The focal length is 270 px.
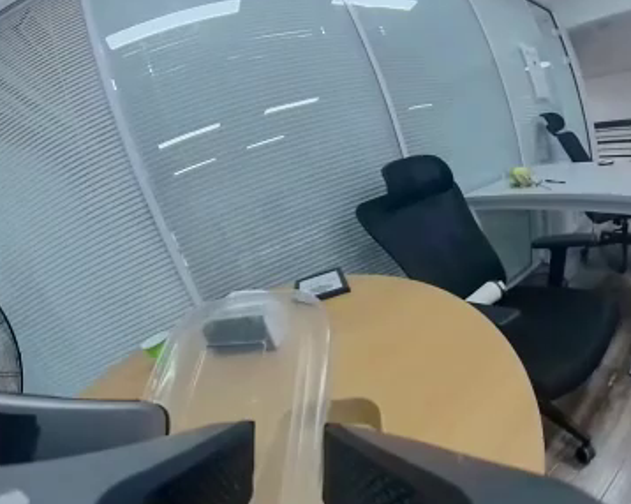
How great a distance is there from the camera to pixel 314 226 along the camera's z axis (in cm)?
109.0

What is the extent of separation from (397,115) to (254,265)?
0.956 meters

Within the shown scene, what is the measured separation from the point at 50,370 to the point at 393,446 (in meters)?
1.306

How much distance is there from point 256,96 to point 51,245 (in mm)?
951

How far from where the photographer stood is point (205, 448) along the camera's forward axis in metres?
0.068

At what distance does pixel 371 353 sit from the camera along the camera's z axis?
39.5cm

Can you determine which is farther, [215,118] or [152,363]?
[215,118]

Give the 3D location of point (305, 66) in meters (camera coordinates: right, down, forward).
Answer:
(-0.026, -0.782, 1.035)

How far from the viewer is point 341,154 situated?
1116 mm

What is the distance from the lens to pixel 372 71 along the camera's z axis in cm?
115.4

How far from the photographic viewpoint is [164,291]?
88.7 cm

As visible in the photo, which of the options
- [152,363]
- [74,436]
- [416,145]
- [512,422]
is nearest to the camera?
[74,436]

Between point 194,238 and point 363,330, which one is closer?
point 363,330

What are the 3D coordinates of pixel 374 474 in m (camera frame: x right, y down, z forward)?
(0.021, 0.070, 0.067)

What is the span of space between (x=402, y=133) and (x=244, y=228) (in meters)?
0.863

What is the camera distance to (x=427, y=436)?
0.741 ft

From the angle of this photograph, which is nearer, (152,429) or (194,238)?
(152,429)

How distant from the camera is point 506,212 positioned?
1.553 m

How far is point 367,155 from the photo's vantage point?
1.163 meters

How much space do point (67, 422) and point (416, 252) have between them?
1028 mm

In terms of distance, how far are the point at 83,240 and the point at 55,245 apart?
0.117 meters

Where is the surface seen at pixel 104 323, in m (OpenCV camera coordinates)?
(-0.790, 0.245, 0.797)

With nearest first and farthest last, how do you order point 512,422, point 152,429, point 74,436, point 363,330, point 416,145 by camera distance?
point 74,436 → point 152,429 → point 512,422 → point 363,330 → point 416,145
